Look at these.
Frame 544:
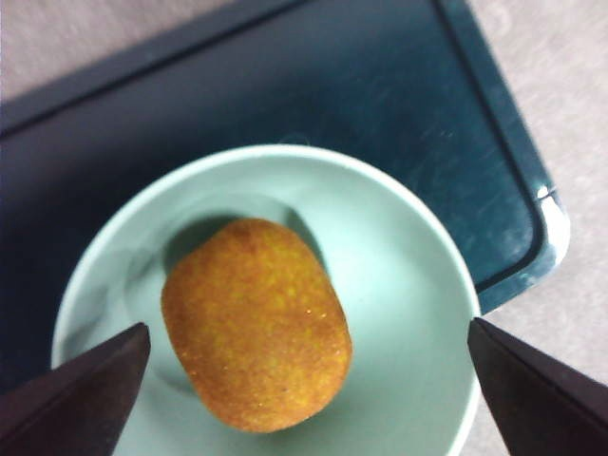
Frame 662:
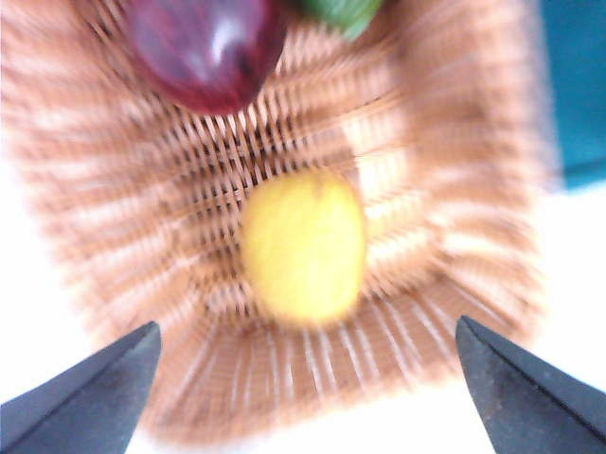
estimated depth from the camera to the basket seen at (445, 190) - 0.200 m
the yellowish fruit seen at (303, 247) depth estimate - 0.178 m
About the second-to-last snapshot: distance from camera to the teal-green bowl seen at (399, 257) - 0.161 m
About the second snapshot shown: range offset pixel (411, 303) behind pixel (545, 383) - 0.139 m
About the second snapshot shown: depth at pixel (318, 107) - 0.213 m
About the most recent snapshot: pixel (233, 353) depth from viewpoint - 0.228 m
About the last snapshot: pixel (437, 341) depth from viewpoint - 0.195 m
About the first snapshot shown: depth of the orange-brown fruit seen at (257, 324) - 0.136 m
